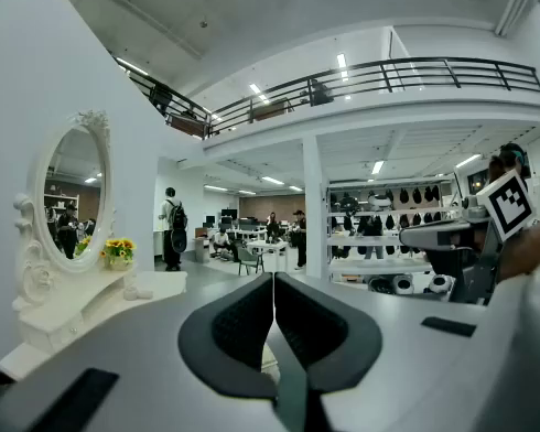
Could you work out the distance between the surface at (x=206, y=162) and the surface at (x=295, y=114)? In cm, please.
237.3 centimeters
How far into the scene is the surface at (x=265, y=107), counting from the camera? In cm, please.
300.5 centimeters
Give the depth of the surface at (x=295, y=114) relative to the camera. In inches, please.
93.6 inches
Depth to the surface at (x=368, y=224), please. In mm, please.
2605 millimeters
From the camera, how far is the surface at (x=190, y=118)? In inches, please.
128.1 inches
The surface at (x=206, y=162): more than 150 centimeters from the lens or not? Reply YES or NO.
YES
